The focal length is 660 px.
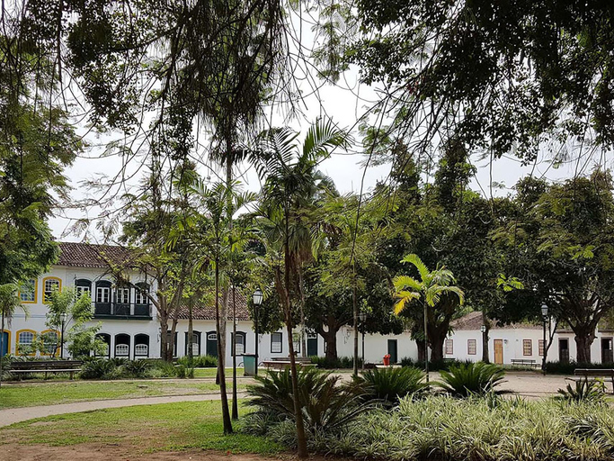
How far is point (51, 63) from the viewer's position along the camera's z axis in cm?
486

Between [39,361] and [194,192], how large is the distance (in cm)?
1754

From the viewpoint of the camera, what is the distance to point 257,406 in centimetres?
1255

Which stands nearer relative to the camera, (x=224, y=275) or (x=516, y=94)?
(x=516, y=94)

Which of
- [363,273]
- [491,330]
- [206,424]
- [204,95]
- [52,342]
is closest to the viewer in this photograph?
[204,95]

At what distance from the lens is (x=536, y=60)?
237 inches

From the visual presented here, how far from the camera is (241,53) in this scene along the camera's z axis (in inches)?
201

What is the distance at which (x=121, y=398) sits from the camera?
17840 mm

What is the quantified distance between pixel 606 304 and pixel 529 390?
13.2 meters

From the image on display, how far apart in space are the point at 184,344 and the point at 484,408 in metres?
34.2

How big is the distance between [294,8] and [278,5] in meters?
0.95

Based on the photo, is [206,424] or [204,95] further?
[206,424]

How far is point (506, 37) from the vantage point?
557 centimetres

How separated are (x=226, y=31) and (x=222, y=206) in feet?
19.2

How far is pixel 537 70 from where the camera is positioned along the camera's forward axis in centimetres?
629

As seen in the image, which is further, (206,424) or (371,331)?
(371,331)

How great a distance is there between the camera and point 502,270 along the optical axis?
26.5 meters

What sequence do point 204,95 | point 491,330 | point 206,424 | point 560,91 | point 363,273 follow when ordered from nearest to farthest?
point 204,95 < point 560,91 < point 206,424 < point 363,273 < point 491,330

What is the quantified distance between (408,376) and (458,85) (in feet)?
23.4

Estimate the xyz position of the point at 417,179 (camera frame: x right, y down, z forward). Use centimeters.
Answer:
(131, -60, 777)

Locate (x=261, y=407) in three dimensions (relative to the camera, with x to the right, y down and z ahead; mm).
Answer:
(-811, 3128, 11646)

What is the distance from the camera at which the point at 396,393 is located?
11455 millimetres

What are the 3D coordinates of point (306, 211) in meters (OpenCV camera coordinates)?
(-0.01, -0.27, 9.05)
